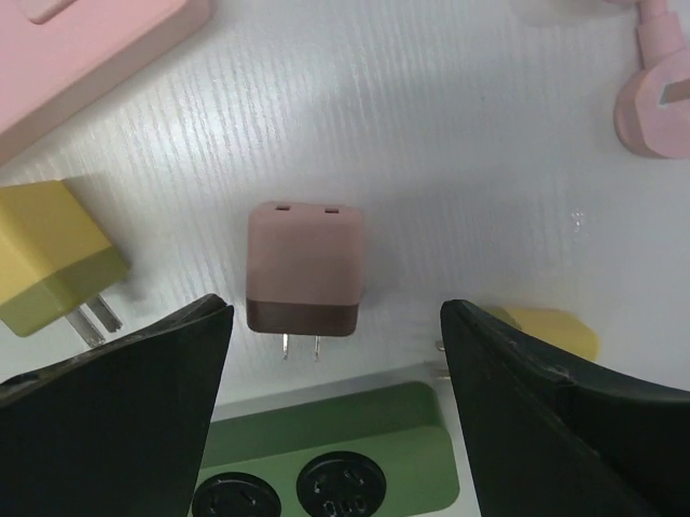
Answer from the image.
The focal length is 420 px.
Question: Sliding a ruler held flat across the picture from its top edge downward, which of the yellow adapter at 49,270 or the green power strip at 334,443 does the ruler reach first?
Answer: the yellow adapter

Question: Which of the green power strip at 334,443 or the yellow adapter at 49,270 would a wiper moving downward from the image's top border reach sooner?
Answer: the yellow adapter

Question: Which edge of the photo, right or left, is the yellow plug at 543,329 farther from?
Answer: left

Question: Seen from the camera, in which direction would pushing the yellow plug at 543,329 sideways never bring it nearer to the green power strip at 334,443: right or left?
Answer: right

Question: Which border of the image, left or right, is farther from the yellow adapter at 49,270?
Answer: right

